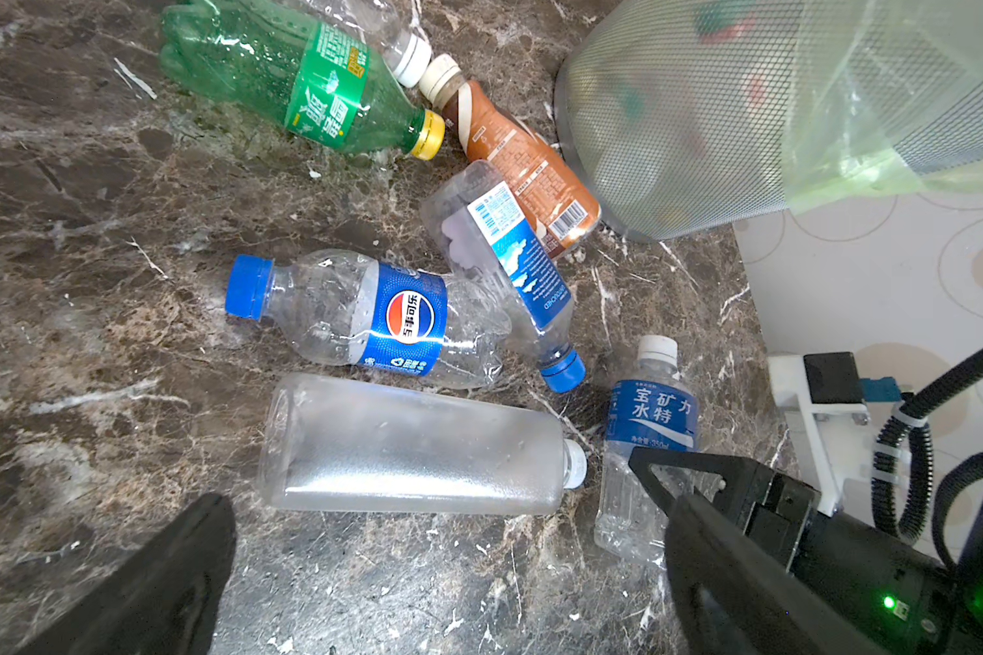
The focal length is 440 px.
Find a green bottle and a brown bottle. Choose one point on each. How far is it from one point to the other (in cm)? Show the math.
Green bottle: pixel (288, 70), depth: about 23.2 cm
Brown bottle: pixel (519, 165), depth: about 31.3 cm
Offset across the image: about 13.9 cm
Depth offset = 31.3 - 23.2 = 8.1 cm
Total distance = sqrt(offset across the image^2 + depth offset^2) = sqrt(13.9^2 + 8.1^2) = 16.1 cm
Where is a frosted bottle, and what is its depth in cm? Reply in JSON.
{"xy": [416, 449], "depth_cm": 22.3}
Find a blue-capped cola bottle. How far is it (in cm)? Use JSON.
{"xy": [370, 321], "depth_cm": 22.8}
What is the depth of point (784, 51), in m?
0.265
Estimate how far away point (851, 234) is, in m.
0.533
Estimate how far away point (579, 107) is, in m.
0.399
